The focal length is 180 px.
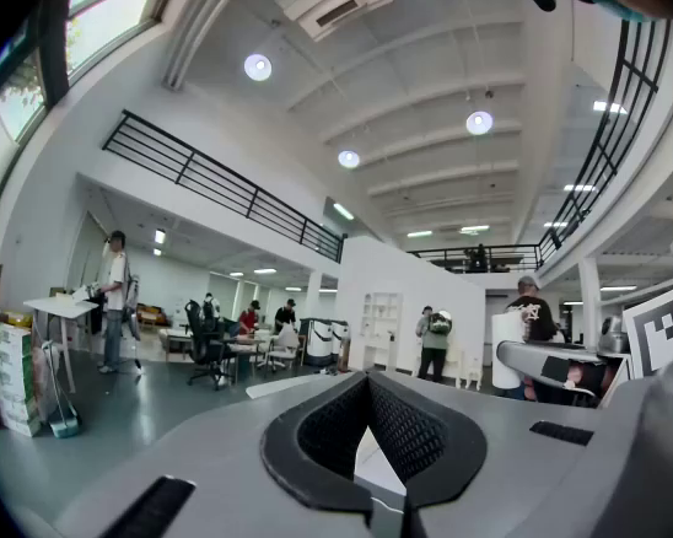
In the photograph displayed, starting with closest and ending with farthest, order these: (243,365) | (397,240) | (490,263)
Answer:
(243,365) → (490,263) → (397,240)

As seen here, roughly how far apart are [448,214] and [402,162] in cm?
315.9

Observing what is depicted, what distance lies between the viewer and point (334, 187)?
5862mm

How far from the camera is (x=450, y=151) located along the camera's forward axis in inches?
176.73

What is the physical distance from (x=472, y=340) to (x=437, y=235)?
6355 mm

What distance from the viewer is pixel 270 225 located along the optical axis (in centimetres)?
428.9

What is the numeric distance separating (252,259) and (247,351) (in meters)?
3.35

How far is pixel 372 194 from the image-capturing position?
22.801ft

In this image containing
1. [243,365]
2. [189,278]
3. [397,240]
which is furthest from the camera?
[397,240]

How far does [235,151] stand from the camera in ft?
11.54

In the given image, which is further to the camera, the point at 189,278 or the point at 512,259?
the point at 189,278

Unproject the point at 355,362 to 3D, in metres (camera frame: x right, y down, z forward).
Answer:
(0.398, 2.142, 3.913)

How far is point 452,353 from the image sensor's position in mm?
3072

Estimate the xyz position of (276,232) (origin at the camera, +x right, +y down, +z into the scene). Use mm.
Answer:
(-1346, -820, 4157)

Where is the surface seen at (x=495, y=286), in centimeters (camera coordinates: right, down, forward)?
(426.9, 43.0, 394.4)

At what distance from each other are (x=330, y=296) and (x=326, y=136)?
6.16 metres

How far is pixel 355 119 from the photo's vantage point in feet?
13.85

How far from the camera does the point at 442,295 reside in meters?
3.69

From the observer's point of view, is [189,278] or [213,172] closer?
[213,172]

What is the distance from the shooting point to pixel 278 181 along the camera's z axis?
439.7 cm

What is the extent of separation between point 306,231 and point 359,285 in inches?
81.14

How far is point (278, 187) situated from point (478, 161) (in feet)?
19.43
